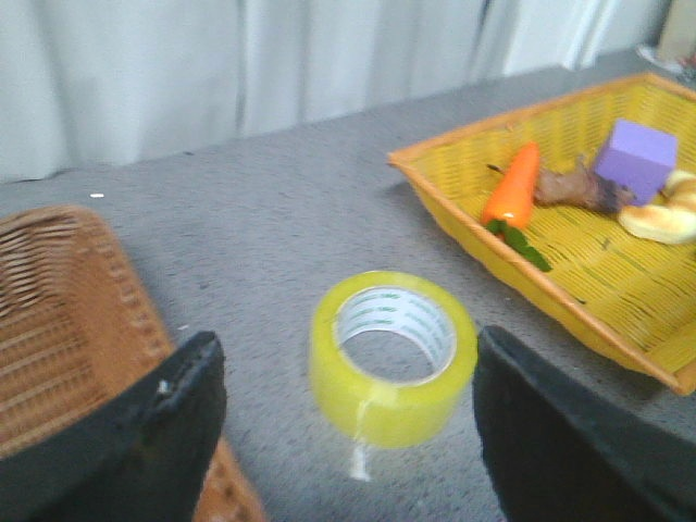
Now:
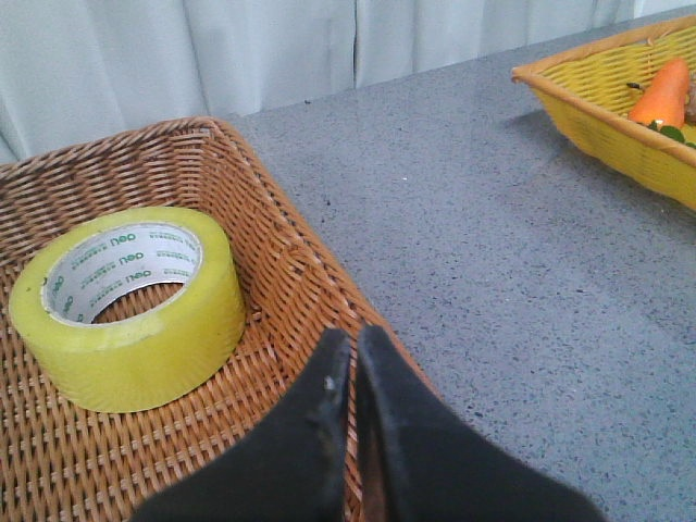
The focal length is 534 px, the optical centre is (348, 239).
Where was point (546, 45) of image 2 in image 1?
[426, 97]
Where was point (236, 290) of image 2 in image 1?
hidden
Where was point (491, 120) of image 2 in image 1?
[369, 187]
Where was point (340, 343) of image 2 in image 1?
on the gripper
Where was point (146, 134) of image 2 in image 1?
[6, 227]
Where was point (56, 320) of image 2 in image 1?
out of view
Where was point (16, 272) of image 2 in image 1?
out of view
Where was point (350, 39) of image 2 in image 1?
[234, 94]
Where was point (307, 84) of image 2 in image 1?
[188, 136]
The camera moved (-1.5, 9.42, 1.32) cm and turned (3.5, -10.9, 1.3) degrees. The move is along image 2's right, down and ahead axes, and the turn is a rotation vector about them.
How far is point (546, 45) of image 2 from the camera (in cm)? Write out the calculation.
In image 1: (426, 97)
Lens distortion: small
With the camera's turn undone = (426, 97) rotated by (-3.5, 10.9, -1.3) degrees = (529, 123)
Parallax in y = 123 − 45 = 78 px
Pixels from centre = 123 − 239 = -116 px
Depth = (focal length × move down − pixels from centre × move ahead) / parallax = (534 × 9.42 − (-116) × 1.32) / 78 = (5030.28 − (-153.12)) / 78 = 5183.4 / 78 = 66.5 cm
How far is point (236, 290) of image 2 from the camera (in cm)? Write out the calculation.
In image 1: hidden, so can't triangulate
Depth ≈ 29.6 cm
